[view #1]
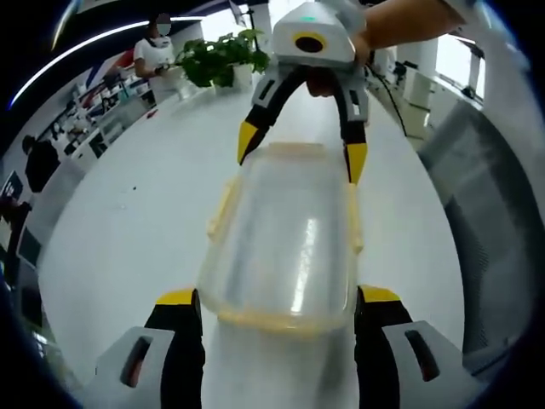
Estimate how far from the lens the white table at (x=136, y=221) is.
Approx. 247 millimetres.
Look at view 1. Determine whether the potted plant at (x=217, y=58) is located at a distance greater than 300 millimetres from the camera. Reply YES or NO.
YES.
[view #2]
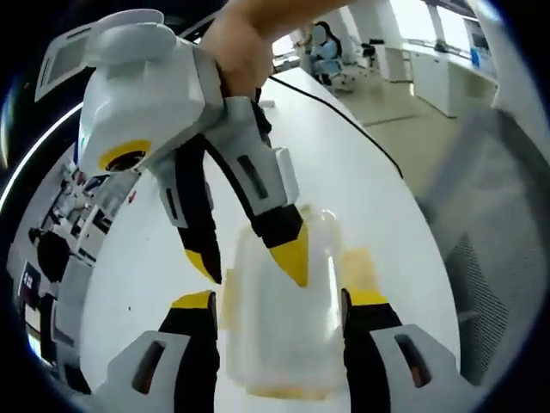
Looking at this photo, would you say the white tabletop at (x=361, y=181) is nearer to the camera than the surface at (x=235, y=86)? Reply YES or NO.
NO.
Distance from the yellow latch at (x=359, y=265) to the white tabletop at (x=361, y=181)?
Approx. 143 millimetres.
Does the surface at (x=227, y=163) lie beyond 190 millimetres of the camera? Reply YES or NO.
NO.
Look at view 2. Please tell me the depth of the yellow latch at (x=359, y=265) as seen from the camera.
Approx. 198 millimetres.
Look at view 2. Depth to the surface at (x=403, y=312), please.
Approx. 141 millimetres.
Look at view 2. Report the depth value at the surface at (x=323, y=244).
Approx. 234 millimetres.
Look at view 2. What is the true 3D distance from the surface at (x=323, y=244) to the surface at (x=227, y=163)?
Approx. 178 millimetres.
